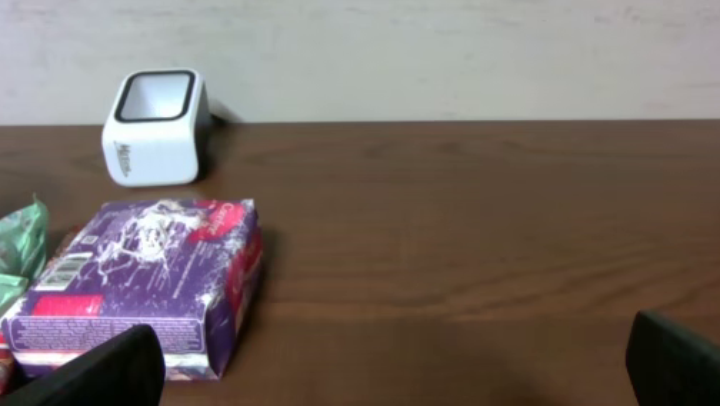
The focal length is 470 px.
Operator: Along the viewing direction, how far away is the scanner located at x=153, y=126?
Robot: Roughly 0.458 m from the viewpoint.
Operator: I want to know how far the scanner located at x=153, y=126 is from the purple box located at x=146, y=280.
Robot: Just about 0.230 m.
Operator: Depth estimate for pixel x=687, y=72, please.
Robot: Maybe 0.567 m.
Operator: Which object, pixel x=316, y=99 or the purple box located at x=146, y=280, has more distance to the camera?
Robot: Pixel x=316, y=99 is the more distant one.
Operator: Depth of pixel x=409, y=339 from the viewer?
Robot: Roughly 0.305 m from the viewpoint.
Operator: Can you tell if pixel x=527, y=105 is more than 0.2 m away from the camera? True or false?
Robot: true
